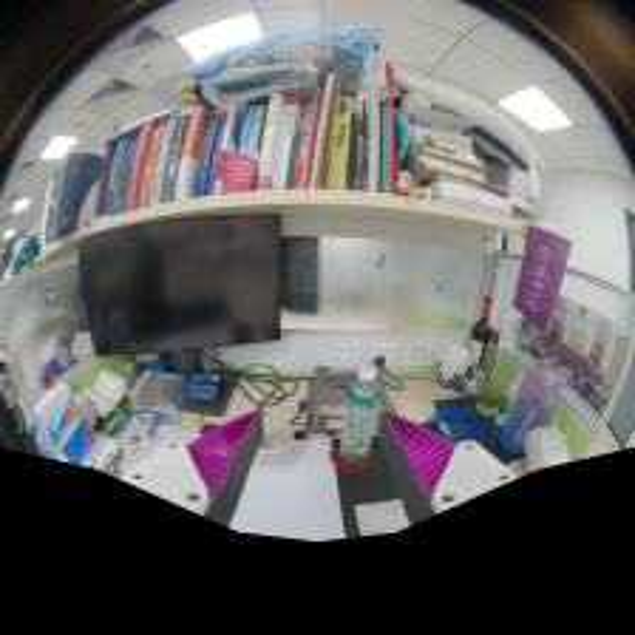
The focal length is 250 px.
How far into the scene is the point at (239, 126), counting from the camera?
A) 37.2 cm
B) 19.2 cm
A
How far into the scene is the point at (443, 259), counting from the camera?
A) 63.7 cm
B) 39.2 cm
A
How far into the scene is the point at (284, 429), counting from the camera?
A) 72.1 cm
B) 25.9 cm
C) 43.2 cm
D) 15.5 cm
C
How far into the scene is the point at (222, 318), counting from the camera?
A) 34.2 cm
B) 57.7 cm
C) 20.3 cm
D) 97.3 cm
B
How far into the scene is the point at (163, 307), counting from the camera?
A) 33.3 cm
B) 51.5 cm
B
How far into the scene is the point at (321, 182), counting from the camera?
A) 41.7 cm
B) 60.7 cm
A
